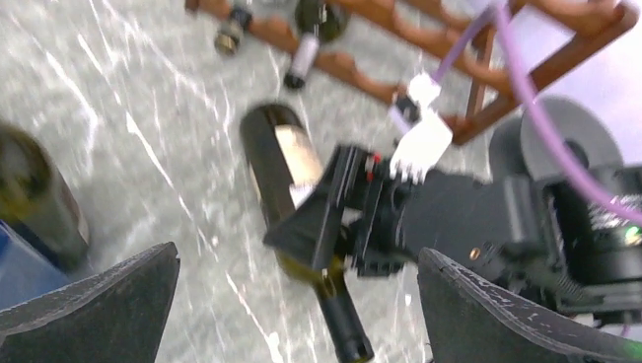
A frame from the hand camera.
The front-to-back separation from pixel (153, 328) back to pixel (432, 242) is 110mm.
Pixel (384, 15) sits deeper in the scene than pixel (289, 261), by 84mm.
The actual distance between pixel (432, 242) and pixel (289, 261) is close to 199mm.
Judging by eye, pixel (634, 210) is 233mm from the camera.
The estimated distance from pixel (410, 217) to pixel (634, 210) is 121mm.
The picture puts pixel (366, 320) at a depth of 494mm.
The camera is separated from pixel (410, 217) by 248mm.
The distance of pixel (384, 15) from pixel (153, 328) is about 449mm.
